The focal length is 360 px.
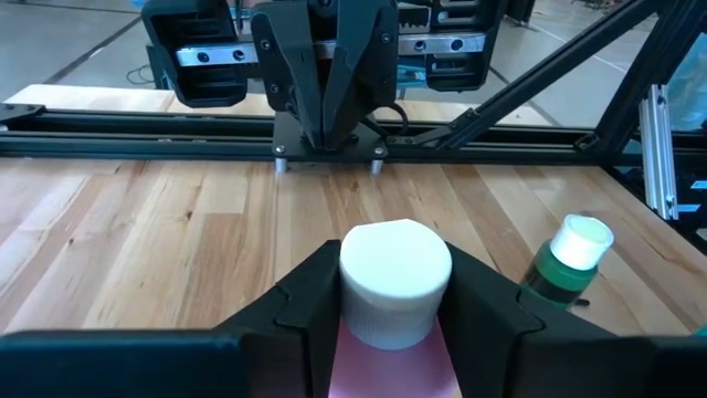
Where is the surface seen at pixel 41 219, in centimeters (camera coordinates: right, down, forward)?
(-26.9, 1.5, 30.3)

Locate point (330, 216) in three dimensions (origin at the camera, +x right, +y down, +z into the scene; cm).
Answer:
(-2.4, 1.3, 34.3)

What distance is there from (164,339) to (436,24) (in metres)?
0.20

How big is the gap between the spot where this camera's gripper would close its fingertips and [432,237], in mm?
24

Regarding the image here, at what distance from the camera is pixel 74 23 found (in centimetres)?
339.0

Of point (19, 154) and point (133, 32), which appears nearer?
point (19, 154)

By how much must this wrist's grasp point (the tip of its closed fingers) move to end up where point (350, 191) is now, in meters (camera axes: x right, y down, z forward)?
(-0.015, -0.030, 0.265)

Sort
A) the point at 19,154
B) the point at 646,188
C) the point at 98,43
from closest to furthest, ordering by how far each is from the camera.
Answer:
the point at 19,154 < the point at 646,188 < the point at 98,43

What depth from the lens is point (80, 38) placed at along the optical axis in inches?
122.19

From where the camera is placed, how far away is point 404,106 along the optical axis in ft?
1.80

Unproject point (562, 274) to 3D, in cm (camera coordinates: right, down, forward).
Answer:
(12.5, 4.4, 21.4)

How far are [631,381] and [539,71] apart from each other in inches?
16.45

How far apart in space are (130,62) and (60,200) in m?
3.11

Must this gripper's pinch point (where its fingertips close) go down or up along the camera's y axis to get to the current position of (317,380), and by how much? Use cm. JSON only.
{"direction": "down", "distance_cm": 1.7}

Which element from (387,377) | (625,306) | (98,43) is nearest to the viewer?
(387,377)

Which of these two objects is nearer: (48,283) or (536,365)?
(536,365)

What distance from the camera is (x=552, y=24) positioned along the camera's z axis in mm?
4341

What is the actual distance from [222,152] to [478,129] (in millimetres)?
292

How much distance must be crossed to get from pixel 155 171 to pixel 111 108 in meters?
0.15

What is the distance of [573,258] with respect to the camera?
0.679 ft

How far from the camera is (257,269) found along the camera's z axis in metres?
0.28

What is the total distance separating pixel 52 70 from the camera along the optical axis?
8.343 ft

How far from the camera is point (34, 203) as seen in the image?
1.037 feet

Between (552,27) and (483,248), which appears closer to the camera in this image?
(483,248)

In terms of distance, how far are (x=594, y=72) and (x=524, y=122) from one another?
12.189 feet

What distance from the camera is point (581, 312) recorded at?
0.924 ft

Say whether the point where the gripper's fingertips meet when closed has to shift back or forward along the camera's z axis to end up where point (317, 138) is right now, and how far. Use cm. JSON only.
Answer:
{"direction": "forward", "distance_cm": 3.4}
